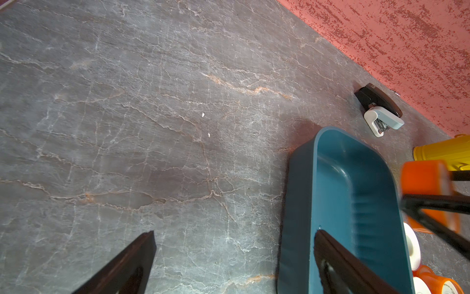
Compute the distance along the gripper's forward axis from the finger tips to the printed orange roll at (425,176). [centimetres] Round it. 7 centimetres
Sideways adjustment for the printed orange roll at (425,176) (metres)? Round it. Right 0.18 metres
